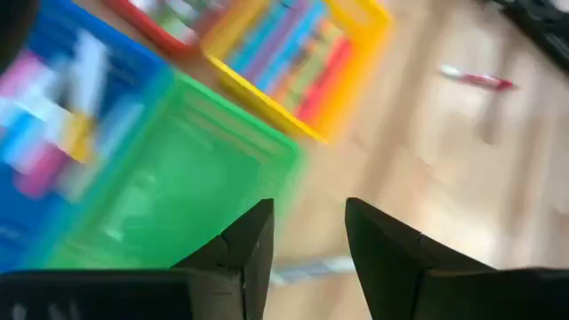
Prompt: Taking the spot at (187,125) as the reference, how far behind it is the spot at (412,92) in depth?
A: 166 millimeters
B: 105 millimeters
C: 66 millimeters
D: 264 millimeters
Response: B

Prompt: Taking the spot at (198,232) as the reference, how far behind it is the spot at (324,241) in depth?
A: 24 millimeters
B: 41 millimeters
Response: B

Prompt: Tell me the distance between the camera and the spot at (212,180).
A: 247 millimeters
B: 485 millimeters
C: 126 millimeters
D: 952 millimeters
Response: A

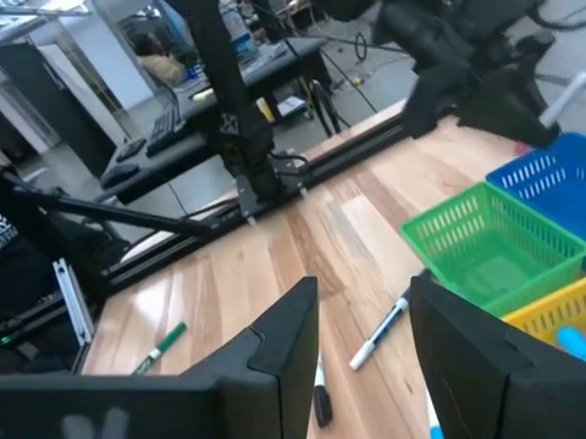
Prompt: Taking the spot at (266,334) as the reference, how far behind it is the spot at (233,267) in depth?
A: 284 millimeters
B: 560 millimeters
Response: B

Prompt: Taking the spot at (447,404) as the reference, how far behind it is the spot at (286,106) in depth?
A: 3511 millimeters
B: 5377 millimeters
Response: A

Prompt: Tell me the distance between the camera and the spot at (214,139).
A: 1114 millimeters
B: 585 millimeters
Response: A

